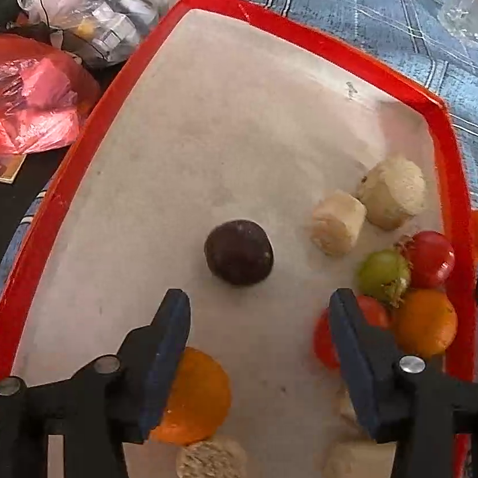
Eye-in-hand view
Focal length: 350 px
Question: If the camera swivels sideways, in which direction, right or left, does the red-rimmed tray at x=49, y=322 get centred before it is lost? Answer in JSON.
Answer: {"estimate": "left"}

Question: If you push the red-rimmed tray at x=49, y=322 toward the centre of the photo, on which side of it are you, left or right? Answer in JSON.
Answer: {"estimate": "left"}

